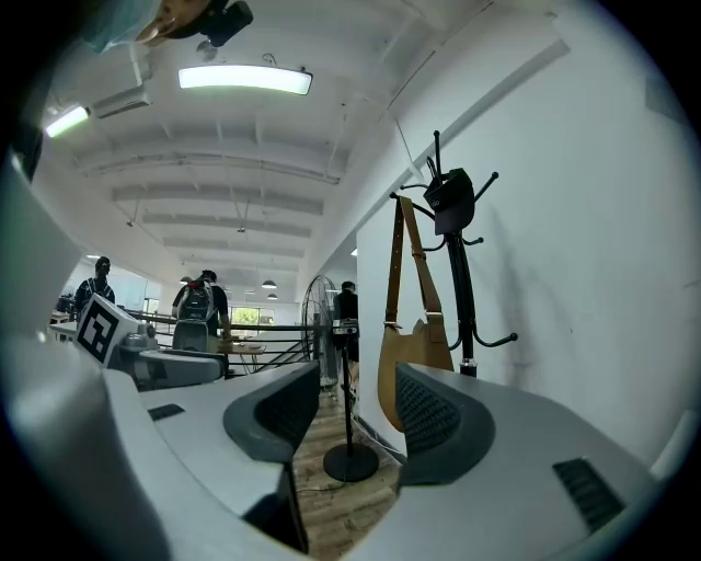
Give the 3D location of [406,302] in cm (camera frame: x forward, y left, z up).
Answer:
(107.6, -36.1, -15.2)

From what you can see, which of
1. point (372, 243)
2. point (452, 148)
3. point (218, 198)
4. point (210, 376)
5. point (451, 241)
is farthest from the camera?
point (218, 198)

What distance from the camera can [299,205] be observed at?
3316 millimetres

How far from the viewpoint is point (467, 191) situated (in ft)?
1.140

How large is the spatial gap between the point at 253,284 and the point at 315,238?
268.7 cm

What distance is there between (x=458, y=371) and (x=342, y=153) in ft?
9.652

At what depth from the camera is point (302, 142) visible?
6.576ft

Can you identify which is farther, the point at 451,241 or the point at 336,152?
the point at 336,152

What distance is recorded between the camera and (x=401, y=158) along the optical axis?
3.764 feet

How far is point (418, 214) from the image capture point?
40.50 inches

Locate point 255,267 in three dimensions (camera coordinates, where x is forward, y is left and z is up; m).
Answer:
(4.695, 3.018, 0.385)

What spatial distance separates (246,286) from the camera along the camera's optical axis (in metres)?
4.724

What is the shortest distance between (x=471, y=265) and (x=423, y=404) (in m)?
0.807

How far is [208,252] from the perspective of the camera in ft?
13.109

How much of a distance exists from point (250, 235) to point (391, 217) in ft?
13.094

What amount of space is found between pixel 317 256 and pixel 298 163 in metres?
1.969

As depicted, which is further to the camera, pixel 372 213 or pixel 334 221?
pixel 334 221

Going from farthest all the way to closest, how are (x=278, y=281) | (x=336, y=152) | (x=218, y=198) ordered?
(x=278, y=281) > (x=218, y=198) > (x=336, y=152)

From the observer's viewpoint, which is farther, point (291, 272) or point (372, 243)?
point (291, 272)

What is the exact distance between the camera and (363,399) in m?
1.419

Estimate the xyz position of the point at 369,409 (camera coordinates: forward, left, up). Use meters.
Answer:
(1.293, -0.152, -1.186)

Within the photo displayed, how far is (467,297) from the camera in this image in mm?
427

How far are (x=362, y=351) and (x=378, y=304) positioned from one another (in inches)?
21.31
